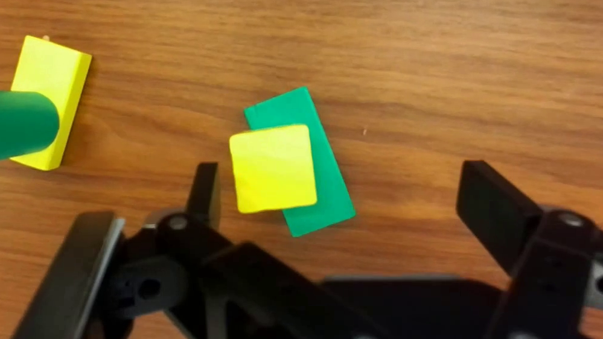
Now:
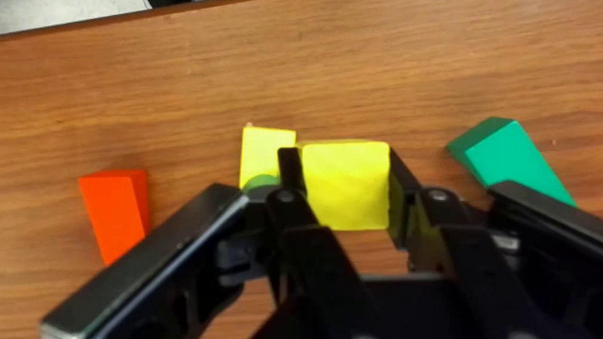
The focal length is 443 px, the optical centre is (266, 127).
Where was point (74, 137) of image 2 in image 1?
out of view
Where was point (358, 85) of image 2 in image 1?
[171, 21]
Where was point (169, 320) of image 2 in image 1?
on the gripper
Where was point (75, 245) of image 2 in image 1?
out of view
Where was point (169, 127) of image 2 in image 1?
out of view
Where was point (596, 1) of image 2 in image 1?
out of view
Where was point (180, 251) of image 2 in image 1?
on the gripper
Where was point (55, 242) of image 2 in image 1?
out of view
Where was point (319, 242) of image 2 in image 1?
on the gripper
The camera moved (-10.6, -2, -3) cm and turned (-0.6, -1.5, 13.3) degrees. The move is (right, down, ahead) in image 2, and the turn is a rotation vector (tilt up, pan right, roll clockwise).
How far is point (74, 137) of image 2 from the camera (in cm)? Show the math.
In image 1: out of view, so can't triangulate
Depth ≈ 27.4 cm
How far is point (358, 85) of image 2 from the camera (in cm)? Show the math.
In image 1: (171, 21)
Lens distortion: small
With the camera's turn undone = (171, 21) rotated by (0.6, 1.5, -13.3) degrees = (161, 40)
Disparity in x = 161 - 358 = -197 px
Pixels from centre = 161 - 266 = -105 px
Depth = (focal length · move right - pixels from centre · move ahead) / disparity = (443 · (-10.6) - (-105) · (-3)) / (-197) = (-4695.8 - 315) / (-197) = -5010.8 / (-197) = 25.4 cm
